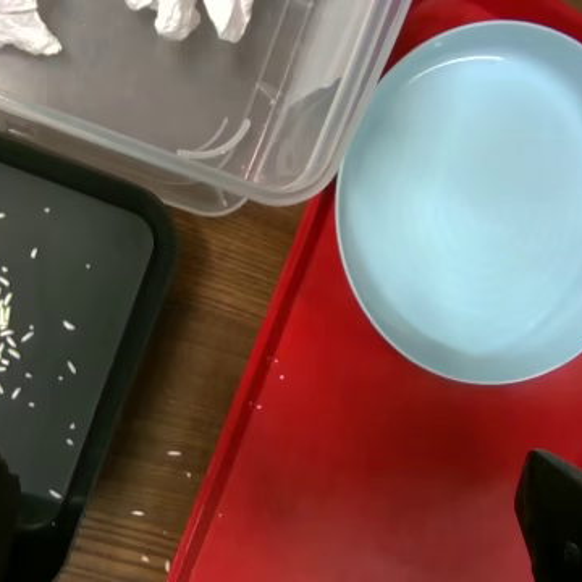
Operator: How much do the fingers need to go left or right to get in line with the light blue plate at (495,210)? [centimetres] Round it. Just the number. Count right as positive.
Robot: 13
Operator: can u tell if the black tray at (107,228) is left or right of gripper
Robot: left
Operator: Tell me how far into the scene the light blue plate sits, measured from the camera. [centimetres] Round it. Just the number.
Robot: 29
